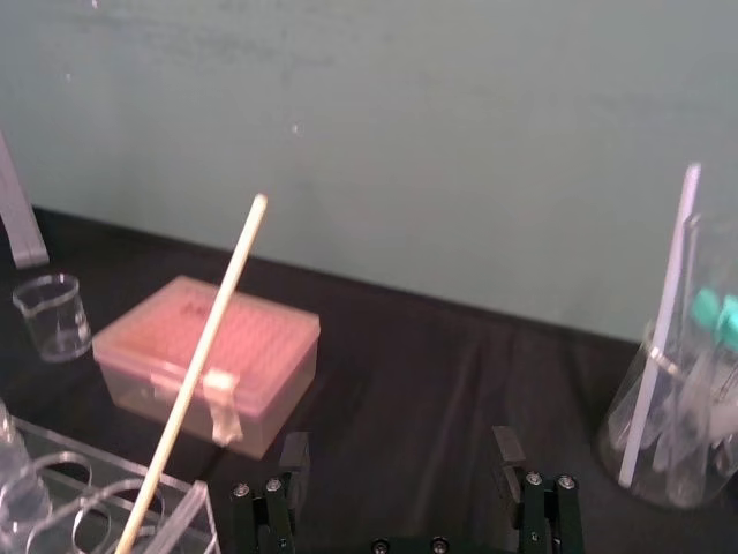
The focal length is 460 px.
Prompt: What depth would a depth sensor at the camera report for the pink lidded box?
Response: Its depth is about 28 cm.

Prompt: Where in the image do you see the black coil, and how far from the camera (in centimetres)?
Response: I don't see a black coil.

